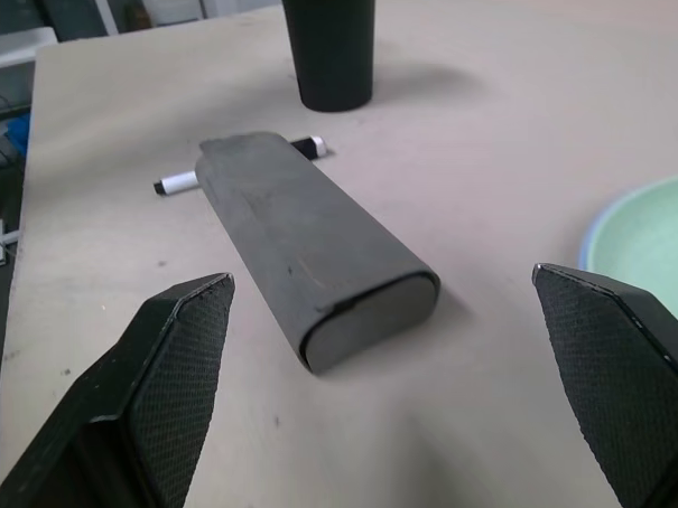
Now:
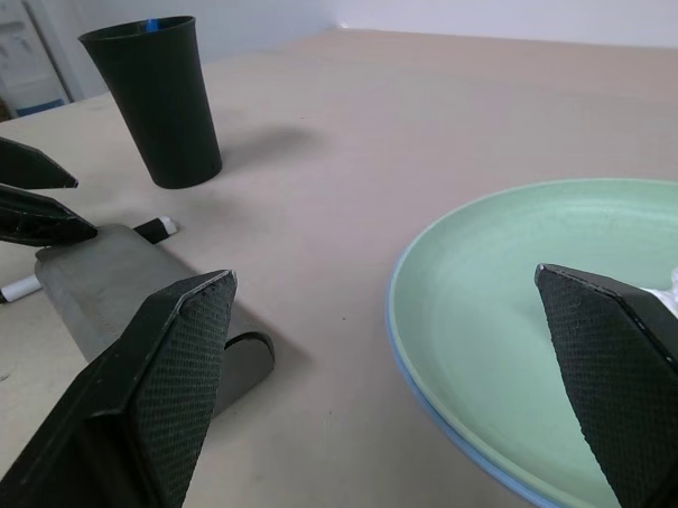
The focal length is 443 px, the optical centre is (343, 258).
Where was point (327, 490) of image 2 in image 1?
[490, 454]
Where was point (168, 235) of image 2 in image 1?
[318, 156]
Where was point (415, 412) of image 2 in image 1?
hidden
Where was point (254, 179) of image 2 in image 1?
[407, 115]
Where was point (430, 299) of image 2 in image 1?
[622, 277]
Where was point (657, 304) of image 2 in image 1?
on the gripper
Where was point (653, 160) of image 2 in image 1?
out of view
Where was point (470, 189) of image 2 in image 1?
[666, 163]
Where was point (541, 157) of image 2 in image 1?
out of view
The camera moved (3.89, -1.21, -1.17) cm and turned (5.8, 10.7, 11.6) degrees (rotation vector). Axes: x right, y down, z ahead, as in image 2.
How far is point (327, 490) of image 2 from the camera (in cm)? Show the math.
Same point in image 1: (490, 454)
Lens distortion: small
With the camera's turn undone = (490, 454) rotated by (-5.8, -10.7, -11.6) degrees = (448, 472)
Disparity in x = 448 - 327 = 121 px
Pixels from centre = 448 - 343 = 105 px
Depth = (focal length * move right - pixels from centre * move ahead) / disparity = (443 * 3.89 - 105 * (-1.17)) / 121 = (1723.27 - (-122.85)) / 121 = 1846.12 / 121 = 15.3 cm
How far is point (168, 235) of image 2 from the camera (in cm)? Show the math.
Same point in image 1: (318, 156)
Lens distortion: small
With the camera's turn undone = (318, 156) rotated by (-5.8, -10.7, -11.6) degrees = (219, 215)
Disparity in x = 219 - 168 = 51 px
Pixels from centre = 219 - 343 = -124 px
Depth = (focal length * move right - pixels from centre * move ahead) / disparity = (443 * 3.89 - (-124) * (-1.17)) / 51 = (1723.27 - 145.08) / 51 = 1578.19 / 51 = 30.9 cm
